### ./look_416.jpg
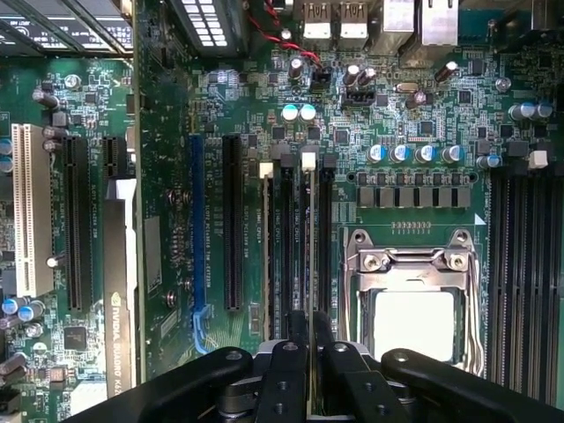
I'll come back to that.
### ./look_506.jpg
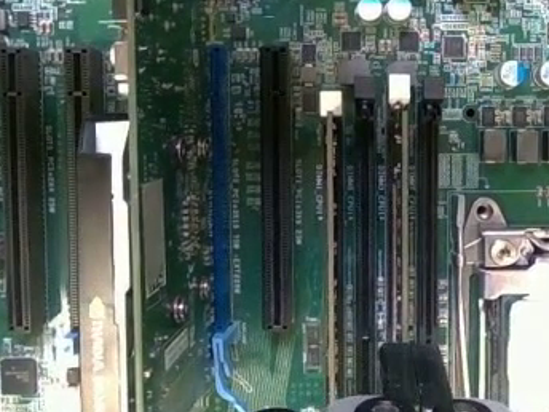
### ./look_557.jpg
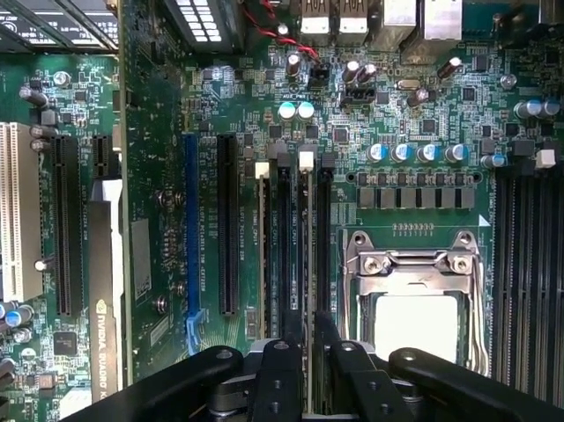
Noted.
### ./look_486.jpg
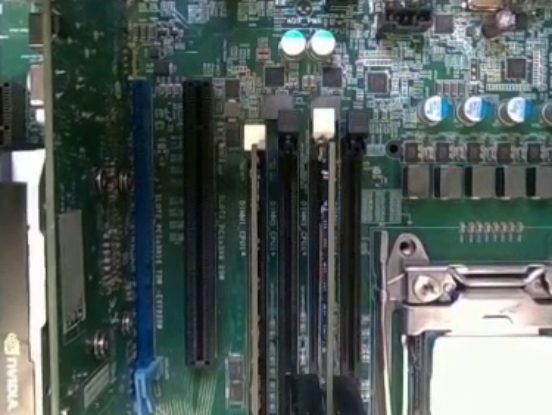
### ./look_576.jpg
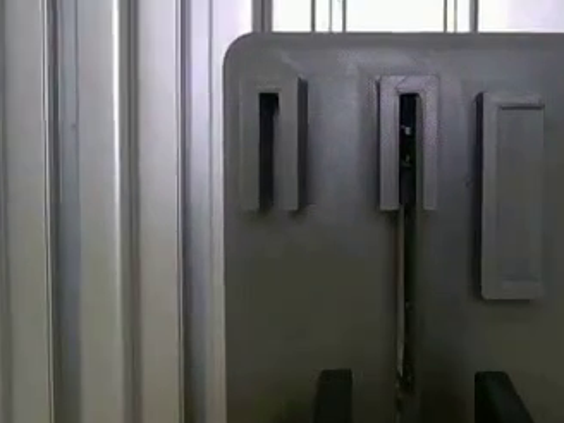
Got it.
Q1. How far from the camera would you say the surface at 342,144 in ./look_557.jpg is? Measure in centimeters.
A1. 17.7 cm.

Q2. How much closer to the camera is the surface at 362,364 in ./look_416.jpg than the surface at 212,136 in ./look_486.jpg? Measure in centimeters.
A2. 8.6 cm.

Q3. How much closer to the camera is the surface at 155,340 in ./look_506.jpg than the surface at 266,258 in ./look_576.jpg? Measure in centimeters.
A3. 4.8 cm.

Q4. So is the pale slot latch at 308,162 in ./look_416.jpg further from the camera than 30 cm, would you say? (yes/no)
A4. No.

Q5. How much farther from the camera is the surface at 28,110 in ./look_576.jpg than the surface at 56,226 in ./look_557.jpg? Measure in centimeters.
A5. 4.0 cm.

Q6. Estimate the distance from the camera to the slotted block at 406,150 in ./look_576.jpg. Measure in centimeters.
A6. 18.2 cm.

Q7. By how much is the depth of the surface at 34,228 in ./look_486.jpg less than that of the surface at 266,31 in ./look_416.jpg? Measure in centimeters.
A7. 5.2 cm.

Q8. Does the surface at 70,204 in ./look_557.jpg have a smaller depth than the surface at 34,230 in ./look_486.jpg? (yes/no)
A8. No.

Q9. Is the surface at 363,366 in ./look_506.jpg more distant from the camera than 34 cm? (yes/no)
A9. No.

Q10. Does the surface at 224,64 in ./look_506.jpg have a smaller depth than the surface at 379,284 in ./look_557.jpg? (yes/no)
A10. No.

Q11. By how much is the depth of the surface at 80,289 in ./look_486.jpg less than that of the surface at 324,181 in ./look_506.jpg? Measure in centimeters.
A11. 7.2 cm.

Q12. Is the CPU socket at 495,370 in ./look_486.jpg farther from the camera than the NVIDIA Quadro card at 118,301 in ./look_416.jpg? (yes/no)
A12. Yes.

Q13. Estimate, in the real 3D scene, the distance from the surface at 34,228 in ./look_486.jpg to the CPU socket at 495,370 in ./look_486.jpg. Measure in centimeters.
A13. 14.6 cm.

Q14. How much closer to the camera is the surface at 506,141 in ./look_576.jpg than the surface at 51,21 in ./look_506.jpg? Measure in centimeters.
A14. 2.9 cm.

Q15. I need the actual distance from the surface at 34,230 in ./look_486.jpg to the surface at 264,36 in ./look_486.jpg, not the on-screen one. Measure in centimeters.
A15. 10.2 cm.

